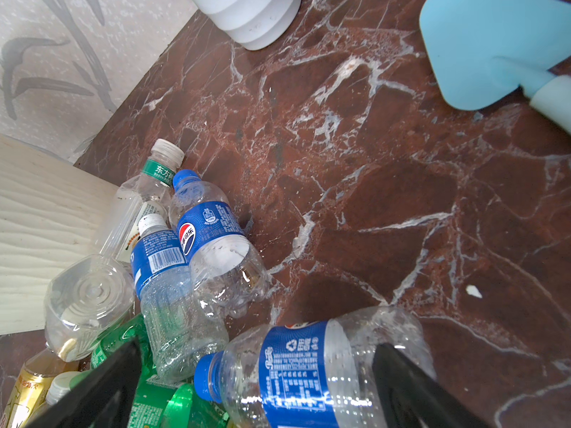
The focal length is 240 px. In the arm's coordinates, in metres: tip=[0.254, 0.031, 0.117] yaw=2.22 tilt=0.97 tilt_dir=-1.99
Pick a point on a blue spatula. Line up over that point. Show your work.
Blue spatula: pixel (494, 43)
Spot straight below the gripper: (306, 338)
Error right in the image: about 0.129 m
Error up in the image: about 0.170 m
Image right, in the arm's axes = (cos(yaw), sin(yaw)) = (cos(2.22), sin(2.22)) = (-0.605, 0.797)
Image up, in the arm's axes = (-sin(yaw), cos(yaw)) = (-0.797, -0.605)
Move = error right * image right + error up * image up = 0.129 * (-0.605, 0.797) + 0.170 * (-0.797, -0.605) = (-0.214, 0.000) m
Target = tip + move = (0.254, 0.031) + (-0.214, 0.000) = (0.040, 0.031) m
Distance to move = sqrt((-0.214)^2 + 0.000^2) = 0.214 m
Lined up to begin with (within 0.02 m)? 0.214 >= 0.02, so no
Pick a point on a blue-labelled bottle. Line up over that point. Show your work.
Blue-labelled bottle: pixel (230, 277)
Spot straight below the gripper: (306, 338)
Error right in the image: about -0.056 m
Error up in the image: about 0.037 m
Image right, in the arm's axes = (cos(yaw), sin(yaw)) = (cos(2.22), sin(2.22)) = (-0.605, 0.797)
Image up, in the arm's axes = (-sin(yaw), cos(yaw)) = (-0.797, -0.605)
Move = error right * image right + error up * image up = -0.056 * (-0.605, 0.797) + 0.037 * (-0.797, -0.605) = (0.004, -0.067) m
Target = tip + move = (0.254, 0.031) + (0.004, -0.067) = (0.258, -0.036) m
Distance to move = sqrt(0.004^2 + (-0.067)^2) = 0.067 m
Lined up to begin with (within 0.02 m)? 0.067 >= 0.02, so no
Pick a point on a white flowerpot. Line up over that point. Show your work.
White flowerpot: pixel (253, 21)
Spot straight below the gripper: (306, 338)
Error right in the image: about -0.039 m
Error up in the image: about 0.292 m
Image right, in the arm's axes = (cos(yaw), sin(yaw)) = (cos(2.22), sin(2.22)) = (-0.605, 0.797)
Image up, in the arm's axes = (-sin(yaw), cos(yaw)) = (-0.797, -0.605)
Move = error right * image right + error up * image up = -0.039 * (-0.605, 0.797) + 0.292 * (-0.797, -0.605) = (-0.209, -0.208) m
Target = tip + move = (0.254, 0.031) + (-0.209, -0.208) = (0.045, -0.177) m
Distance to move = sqrt((-0.209)^2 + (-0.208)^2) = 0.295 m
Lined up to begin with (within 0.02 m)? 0.295 >= 0.02, so no
